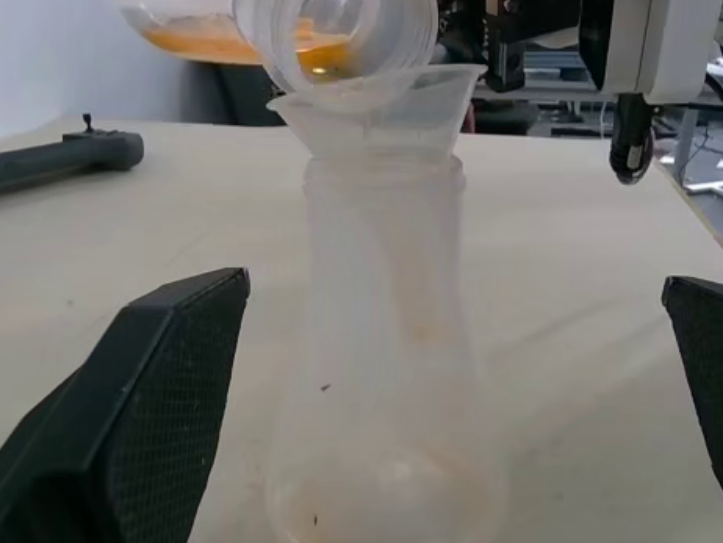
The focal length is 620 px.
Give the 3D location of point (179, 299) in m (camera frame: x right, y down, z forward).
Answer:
(-0.024, 0.004, 0.083)

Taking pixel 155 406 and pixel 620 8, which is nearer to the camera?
pixel 155 406

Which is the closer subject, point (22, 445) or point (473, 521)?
point (22, 445)

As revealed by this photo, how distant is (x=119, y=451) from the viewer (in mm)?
62

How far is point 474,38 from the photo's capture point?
18.7 cm

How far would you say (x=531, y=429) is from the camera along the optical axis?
0.877 feet

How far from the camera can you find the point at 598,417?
0.274m

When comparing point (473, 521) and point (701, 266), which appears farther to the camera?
point (701, 266)

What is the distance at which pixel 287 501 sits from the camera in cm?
23.7

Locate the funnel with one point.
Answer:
(379, 115)

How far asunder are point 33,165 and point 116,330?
60.1cm

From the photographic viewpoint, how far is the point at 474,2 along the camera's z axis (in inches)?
7.20

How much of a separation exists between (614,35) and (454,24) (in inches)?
2.06

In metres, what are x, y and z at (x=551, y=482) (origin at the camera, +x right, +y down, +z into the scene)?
(0.075, 0.083, 0.239)

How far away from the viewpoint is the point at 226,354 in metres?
0.093

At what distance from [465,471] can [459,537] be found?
0.032m

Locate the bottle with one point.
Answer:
[382, 393]

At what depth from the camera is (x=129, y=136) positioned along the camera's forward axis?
2.178ft

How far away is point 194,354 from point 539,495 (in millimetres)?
193
